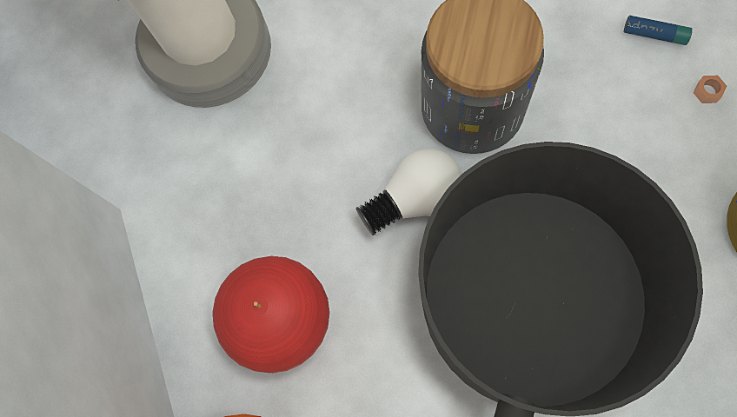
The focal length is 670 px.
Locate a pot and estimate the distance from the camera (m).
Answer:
(559, 281), 0.496 m

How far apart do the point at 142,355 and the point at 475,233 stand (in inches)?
10.25

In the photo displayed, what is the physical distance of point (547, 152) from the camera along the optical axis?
44.1cm

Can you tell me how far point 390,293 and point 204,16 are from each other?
0.247 metres

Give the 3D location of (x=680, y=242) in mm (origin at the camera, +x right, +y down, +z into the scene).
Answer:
(195, 21, 418)

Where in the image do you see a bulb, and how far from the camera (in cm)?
(411, 189), 48.2 cm

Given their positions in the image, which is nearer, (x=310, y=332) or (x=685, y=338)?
(x=685, y=338)

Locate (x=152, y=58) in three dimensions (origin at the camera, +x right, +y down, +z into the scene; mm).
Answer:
(-175, -122, 541)

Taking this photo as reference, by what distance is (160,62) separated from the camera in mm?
540

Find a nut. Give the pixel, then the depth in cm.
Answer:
(712, 82), 53.0 cm

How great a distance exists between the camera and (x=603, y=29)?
556mm

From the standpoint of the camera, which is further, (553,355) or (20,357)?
(553,355)

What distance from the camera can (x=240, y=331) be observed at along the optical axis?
436mm

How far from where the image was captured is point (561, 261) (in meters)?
0.500

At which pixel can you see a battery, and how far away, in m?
(658,29), 0.538 m

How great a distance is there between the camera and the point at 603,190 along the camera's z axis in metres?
0.469

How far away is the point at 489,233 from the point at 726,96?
22.1 cm

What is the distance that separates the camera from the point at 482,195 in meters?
0.495

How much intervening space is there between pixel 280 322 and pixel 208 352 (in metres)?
0.101

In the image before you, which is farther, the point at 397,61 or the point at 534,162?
the point at 397,61

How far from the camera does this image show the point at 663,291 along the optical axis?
0.451 metres
